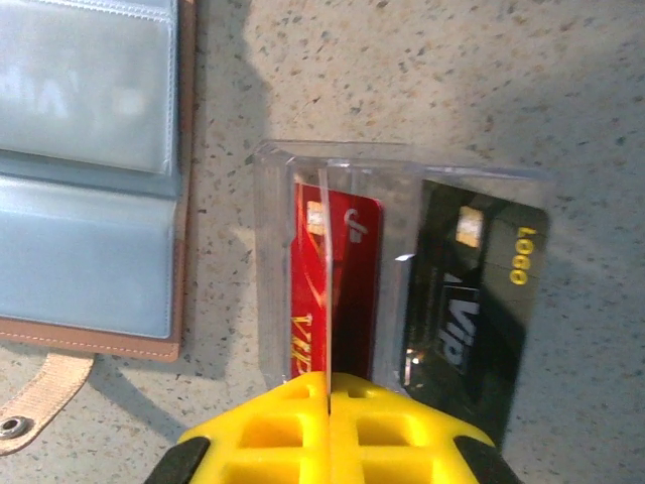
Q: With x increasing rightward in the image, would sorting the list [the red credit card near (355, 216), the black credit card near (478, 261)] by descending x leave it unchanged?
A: no
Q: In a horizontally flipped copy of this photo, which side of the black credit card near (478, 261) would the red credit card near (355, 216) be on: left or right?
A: right
